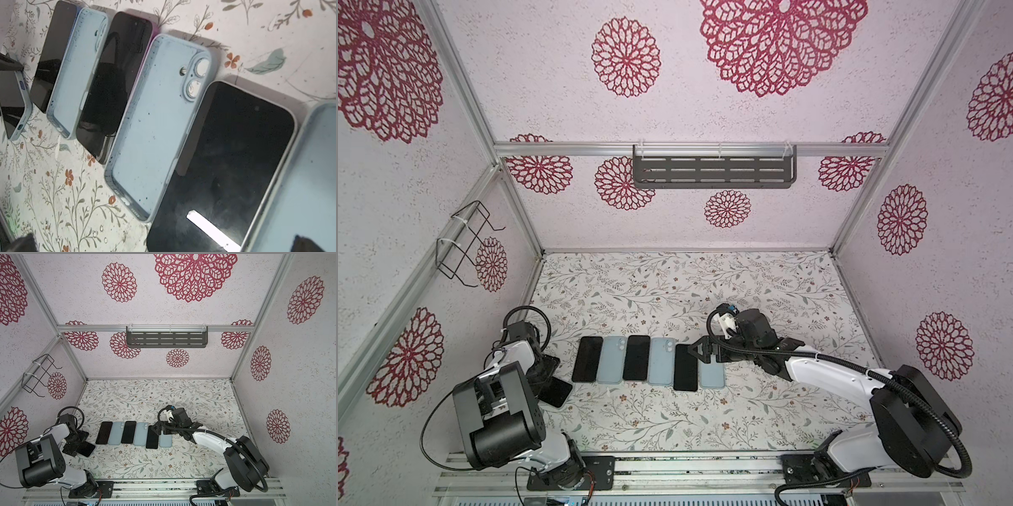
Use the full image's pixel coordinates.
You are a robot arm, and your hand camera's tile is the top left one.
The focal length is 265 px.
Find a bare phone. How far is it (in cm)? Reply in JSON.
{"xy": [223, 192], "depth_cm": 18.5}
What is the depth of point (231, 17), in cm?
21.2
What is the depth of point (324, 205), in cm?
15.3
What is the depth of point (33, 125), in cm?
39.7
